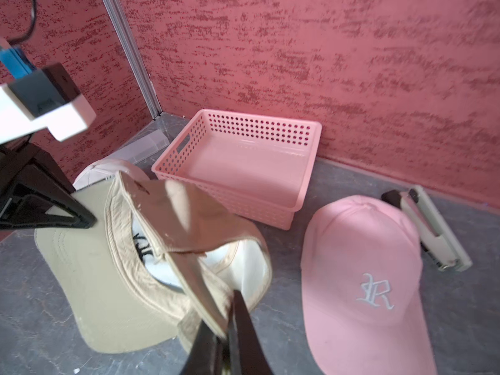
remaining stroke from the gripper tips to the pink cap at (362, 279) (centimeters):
14
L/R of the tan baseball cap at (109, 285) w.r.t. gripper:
left
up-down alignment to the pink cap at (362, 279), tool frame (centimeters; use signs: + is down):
+15
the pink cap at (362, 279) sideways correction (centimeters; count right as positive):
+18
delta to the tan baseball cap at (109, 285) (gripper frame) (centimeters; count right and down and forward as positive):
[-13, +12, +11]
